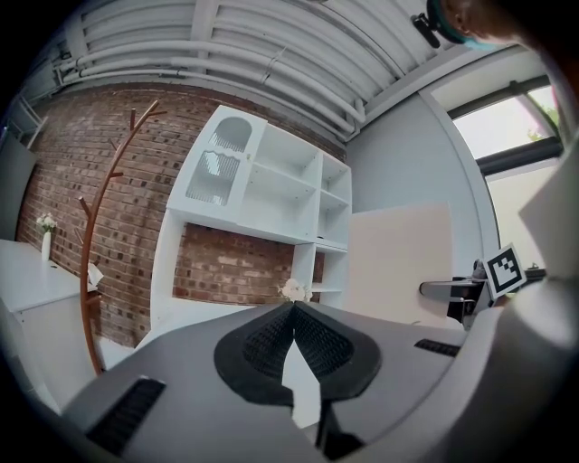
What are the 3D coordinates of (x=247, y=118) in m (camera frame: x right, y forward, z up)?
(-0.246, 0.618, 0.639)

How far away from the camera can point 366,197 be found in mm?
1155

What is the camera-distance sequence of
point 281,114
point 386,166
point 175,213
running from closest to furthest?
1. point 175,213
2. point 386,166
3. point 281,114

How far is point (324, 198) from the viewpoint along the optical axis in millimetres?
871

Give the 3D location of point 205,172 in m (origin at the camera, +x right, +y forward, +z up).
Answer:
(-0.372, 0.511, 0.263)

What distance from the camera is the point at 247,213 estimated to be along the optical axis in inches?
32.15

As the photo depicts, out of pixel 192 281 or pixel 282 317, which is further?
pixel 192 281

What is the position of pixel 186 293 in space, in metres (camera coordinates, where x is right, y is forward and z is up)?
(-0.614, 0.651, -0.359)

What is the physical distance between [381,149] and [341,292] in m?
1.31

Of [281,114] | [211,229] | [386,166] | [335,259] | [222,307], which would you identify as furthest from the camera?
[281,114]

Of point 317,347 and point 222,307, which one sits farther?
point 222,307

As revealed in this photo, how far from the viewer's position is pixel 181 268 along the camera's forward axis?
65.9cm

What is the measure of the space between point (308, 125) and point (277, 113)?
0.38 metres

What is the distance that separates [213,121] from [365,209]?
1.29 metres

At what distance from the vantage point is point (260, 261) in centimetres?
88.3

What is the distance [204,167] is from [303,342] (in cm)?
68.3

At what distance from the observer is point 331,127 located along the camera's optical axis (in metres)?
1.19

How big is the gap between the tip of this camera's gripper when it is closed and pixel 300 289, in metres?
0.56

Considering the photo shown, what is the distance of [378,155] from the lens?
107.7 cm

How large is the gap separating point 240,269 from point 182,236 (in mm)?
405

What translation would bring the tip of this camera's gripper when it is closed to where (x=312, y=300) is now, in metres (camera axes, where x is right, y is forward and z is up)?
(0.151, 0.848, -0.459)

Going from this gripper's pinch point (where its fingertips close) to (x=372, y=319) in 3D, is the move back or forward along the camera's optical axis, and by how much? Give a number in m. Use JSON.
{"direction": "back", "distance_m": 0.038}

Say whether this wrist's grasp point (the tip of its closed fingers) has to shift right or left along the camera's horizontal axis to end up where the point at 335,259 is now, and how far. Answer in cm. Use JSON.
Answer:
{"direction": "right", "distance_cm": 29.3}

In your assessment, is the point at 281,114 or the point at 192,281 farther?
the point at 281,114

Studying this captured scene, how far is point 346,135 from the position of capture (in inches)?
48.85

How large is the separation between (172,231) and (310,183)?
814 millimetres

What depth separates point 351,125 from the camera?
1133 mm
